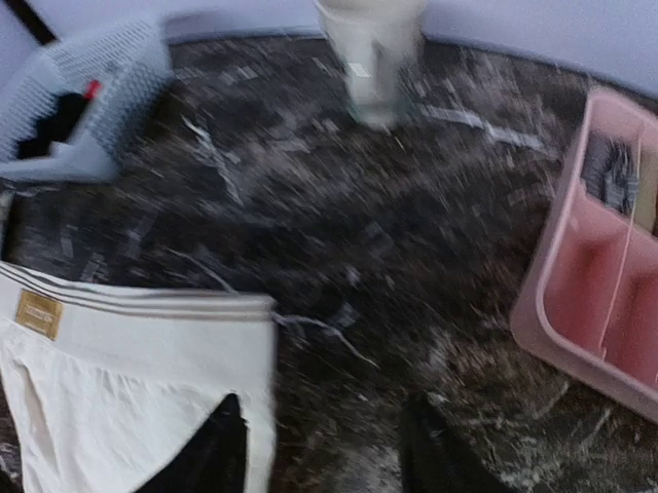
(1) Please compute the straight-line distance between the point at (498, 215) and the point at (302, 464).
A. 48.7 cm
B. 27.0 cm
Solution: B
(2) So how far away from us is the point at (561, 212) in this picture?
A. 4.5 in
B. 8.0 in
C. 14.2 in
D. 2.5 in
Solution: B
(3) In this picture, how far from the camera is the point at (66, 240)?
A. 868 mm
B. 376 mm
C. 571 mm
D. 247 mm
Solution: B
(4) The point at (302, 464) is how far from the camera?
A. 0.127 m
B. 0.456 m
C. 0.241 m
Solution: C
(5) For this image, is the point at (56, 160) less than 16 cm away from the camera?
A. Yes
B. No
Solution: B
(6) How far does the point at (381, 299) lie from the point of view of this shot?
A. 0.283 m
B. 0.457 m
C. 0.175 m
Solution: A
